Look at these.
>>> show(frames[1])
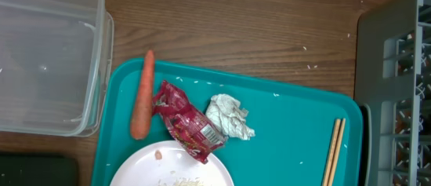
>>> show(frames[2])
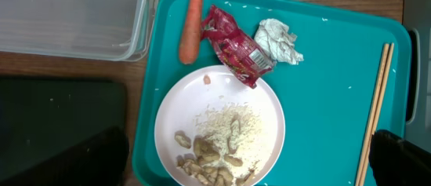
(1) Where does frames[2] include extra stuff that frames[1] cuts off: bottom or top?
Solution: bottom
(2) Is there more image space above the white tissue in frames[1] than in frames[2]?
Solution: yes
